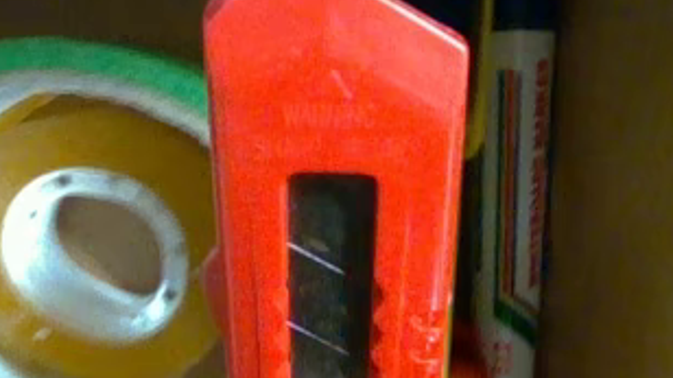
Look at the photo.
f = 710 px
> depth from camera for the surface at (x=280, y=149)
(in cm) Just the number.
7.0
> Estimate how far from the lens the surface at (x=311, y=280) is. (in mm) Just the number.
73
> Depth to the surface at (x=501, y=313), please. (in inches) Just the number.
5.8
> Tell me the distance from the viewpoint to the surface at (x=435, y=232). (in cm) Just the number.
7.1
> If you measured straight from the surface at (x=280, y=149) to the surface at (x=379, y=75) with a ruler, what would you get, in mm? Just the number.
12
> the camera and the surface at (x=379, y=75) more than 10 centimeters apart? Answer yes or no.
no
